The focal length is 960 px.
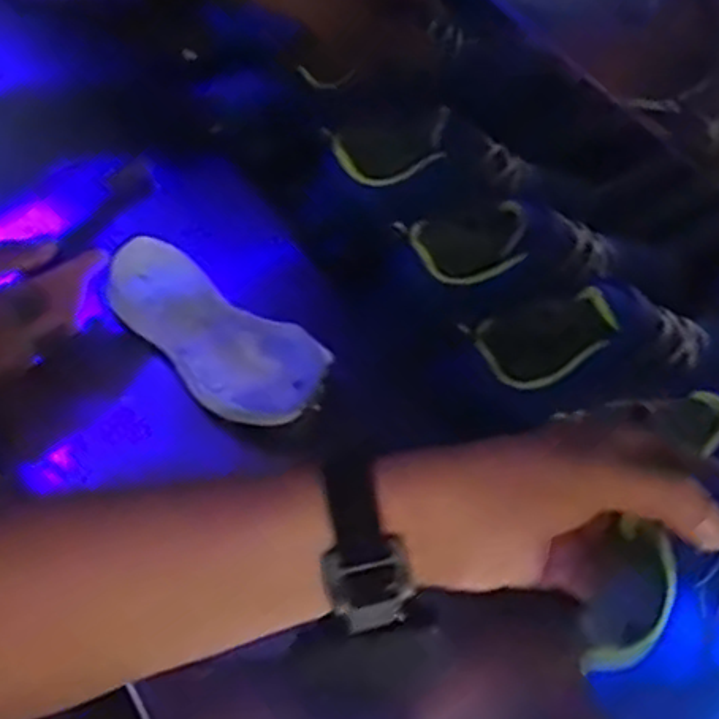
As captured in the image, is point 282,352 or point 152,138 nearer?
point 282,352

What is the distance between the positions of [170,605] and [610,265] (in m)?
0.404

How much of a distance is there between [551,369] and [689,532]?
8.94 inches

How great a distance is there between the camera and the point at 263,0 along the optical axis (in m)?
0.722

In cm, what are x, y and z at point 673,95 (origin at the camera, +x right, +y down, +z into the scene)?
(25.2, -21.2, 79.4)

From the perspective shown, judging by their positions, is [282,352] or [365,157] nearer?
[282,352]

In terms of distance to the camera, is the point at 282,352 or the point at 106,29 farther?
the point at 106,29

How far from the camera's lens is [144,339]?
630mm

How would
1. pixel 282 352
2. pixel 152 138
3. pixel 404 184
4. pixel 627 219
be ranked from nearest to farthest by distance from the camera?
1. pixel 282 352
2. pixel 404 184
3. pixel 627 219
4. pixel 152 138

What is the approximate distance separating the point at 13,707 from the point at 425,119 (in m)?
0.476

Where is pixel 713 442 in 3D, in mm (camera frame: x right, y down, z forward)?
(196, 46, 548)

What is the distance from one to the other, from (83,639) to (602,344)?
36.0 centimetres

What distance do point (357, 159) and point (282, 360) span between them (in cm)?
17.8

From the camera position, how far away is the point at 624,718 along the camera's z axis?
1.277 ft

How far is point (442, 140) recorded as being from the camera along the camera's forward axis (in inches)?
27.29

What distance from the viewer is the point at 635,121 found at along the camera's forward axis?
2.600 ft

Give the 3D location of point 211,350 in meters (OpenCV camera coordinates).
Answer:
(-0.095, -0.006, 0.613)

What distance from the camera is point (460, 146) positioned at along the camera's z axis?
696mm

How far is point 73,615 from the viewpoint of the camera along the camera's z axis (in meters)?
0.385

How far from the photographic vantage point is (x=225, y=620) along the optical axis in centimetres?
41.1

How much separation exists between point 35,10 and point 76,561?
0.503 m

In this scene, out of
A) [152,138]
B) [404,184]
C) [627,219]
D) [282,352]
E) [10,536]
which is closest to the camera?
[10,536]

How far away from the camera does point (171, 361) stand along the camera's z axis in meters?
0.615
